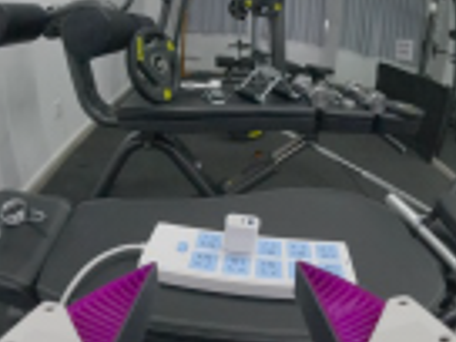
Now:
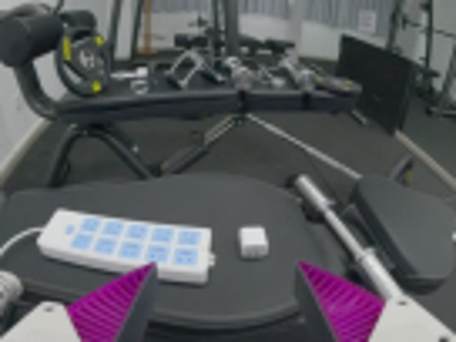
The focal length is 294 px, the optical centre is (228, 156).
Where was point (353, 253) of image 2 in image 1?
[449, 263]
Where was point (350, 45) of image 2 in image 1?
[387, 72]
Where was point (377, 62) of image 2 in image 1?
[415, 89]
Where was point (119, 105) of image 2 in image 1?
[191, 115]
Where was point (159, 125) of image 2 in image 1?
[204, 146]
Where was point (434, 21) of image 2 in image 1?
out of view
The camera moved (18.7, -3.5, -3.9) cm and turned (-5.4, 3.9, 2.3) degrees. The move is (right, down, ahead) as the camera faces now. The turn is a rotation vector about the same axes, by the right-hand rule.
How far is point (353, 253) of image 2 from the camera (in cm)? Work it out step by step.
Match in image 1: (449, 263)
Lens distortion: too large to triangulate
Depth ≈ 54.6 cm
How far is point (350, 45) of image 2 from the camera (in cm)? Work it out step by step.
Match in image 1: (387, 72)
Lens distortion: too large to triangulate
Depth ≈ 283.3 cm
